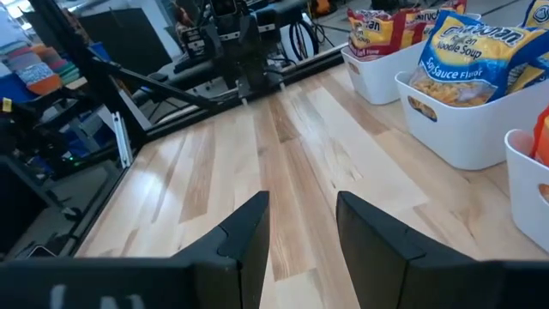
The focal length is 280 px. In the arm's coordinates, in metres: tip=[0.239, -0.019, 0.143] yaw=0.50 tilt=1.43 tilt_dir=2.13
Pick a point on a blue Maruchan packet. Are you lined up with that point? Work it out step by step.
Blue Maruchan packet: pixel (477, 55)
Spot straight below the gripper: below the image
Error right in the image ≈ 0.169 m
Error up in the image ≈ 0.178 m
Image right, in the arm's axes = (cos(yaw), sin(yaw)) = (cos(0.50), sin(0.50)) = (0.878, 0.479)
Image up, in the arm's axes = (-sin(yaw), cos(yaw)) = (-0.479, 0.878)
Move = error right × image right + error up × image up = 0.169 × (0.878, 0.479) + 0.178 × (-0.479, 0.878) = (0.063, 0.237) m
Goal = tip + move = (0.239, -0.019) + (0.063, 0.237) = (0.302, 0.218) m
Length of the move = √(0.063² + 0.237²) = 0.245 m
Lined up (within 0.02 m)? 0.245 ≥ 0.02, so no
